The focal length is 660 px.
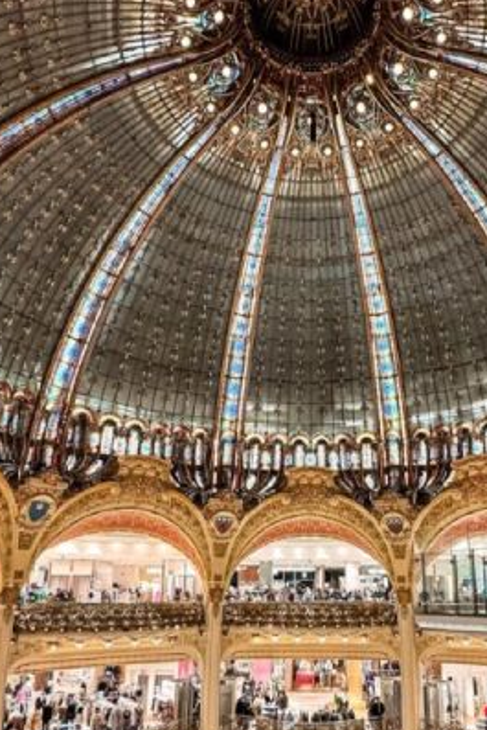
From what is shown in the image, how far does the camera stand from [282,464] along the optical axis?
30620 millimetres

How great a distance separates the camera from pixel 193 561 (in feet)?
94.2

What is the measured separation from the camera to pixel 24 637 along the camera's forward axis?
24.8 metres

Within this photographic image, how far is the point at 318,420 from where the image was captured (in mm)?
31263

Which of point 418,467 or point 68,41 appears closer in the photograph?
point 68,41

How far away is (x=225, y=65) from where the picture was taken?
79.7 feet

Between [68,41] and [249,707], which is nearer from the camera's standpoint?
[68,41]

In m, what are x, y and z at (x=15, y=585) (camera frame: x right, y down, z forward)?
(-8.70, 8.54, 25.24)

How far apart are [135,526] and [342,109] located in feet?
61.9

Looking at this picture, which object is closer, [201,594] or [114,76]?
[114,76]

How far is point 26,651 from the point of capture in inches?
973

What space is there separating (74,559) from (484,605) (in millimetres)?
20347

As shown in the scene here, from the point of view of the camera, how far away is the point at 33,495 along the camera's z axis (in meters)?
26.6

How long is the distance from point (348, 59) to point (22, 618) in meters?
23.2

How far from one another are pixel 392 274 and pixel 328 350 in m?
4.47

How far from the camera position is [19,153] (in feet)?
76.4

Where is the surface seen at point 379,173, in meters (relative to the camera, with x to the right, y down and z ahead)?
(5.51, -7.45, 27.51)

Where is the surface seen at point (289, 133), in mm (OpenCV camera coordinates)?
(1824, -8474, 26328)

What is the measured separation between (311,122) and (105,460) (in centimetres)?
1560

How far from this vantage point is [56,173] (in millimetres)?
25495

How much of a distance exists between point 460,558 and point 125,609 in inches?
584
